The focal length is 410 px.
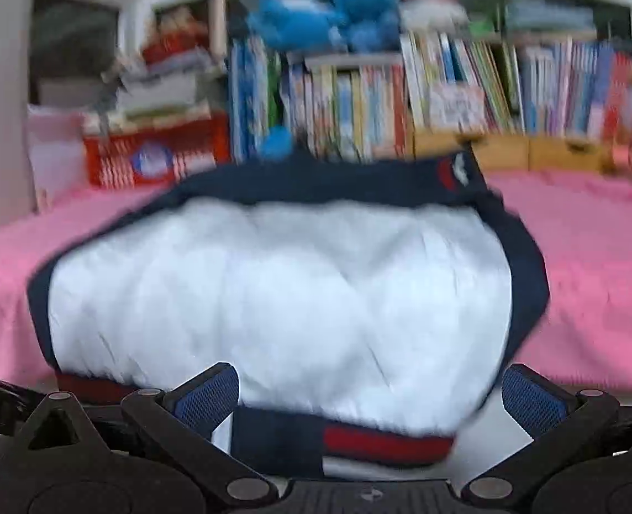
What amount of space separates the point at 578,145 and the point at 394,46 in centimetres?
43.3

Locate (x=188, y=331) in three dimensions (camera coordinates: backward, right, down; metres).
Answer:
(-0.265, -0.087, 0.049)

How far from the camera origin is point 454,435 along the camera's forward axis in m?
0.236

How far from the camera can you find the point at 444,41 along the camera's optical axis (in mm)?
748

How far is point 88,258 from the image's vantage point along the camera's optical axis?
309mm

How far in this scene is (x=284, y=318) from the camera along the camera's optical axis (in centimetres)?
25.5

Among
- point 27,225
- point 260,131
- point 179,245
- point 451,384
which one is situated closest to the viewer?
point 451,384

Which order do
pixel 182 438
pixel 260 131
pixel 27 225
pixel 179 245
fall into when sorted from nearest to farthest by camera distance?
pixel 182 438
pixel 179 245
pixel 27 225
pixel 260 131

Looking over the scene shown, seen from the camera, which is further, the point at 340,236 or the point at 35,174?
the point at 35,174

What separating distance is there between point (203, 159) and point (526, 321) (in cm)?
72.3

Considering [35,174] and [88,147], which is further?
[88,147]

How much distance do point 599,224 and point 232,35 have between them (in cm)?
77.5

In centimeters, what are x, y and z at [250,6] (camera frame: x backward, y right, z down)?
(-88.6, -18.2, -61.7)

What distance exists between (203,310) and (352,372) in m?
0.106

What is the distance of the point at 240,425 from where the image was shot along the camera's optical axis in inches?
9.91

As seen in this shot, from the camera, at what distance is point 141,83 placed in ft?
2.517

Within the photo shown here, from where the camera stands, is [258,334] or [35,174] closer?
[258,334]

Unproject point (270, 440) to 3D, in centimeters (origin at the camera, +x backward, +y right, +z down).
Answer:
(-24.7, -3.2, 11.7)

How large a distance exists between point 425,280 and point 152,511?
0.233m

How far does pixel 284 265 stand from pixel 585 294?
20.6cm

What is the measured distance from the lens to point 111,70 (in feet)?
2.868

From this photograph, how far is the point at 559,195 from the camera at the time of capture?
0.537 metres

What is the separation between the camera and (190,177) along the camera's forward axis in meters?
0.567
